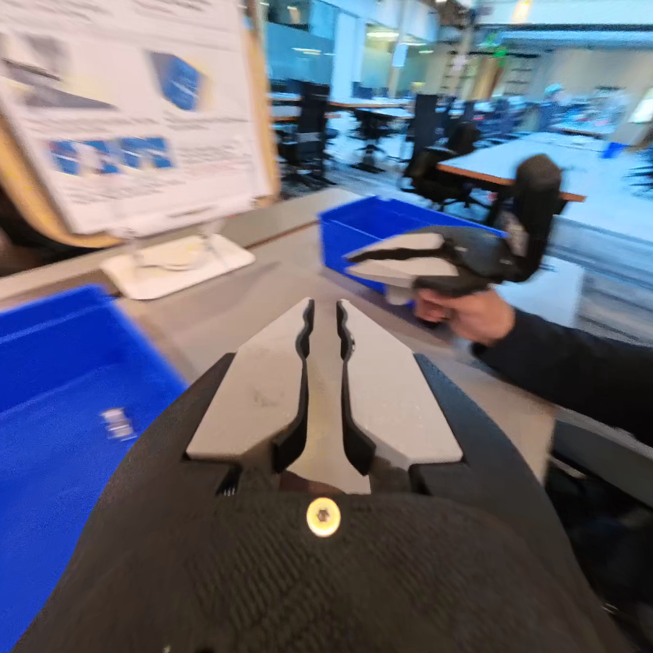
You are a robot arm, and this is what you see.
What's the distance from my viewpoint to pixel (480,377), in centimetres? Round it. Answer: 37
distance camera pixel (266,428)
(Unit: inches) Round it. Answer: 3
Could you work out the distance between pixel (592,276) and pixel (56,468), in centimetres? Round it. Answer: 324
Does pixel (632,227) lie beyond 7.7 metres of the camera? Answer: no
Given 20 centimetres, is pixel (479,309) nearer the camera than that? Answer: no
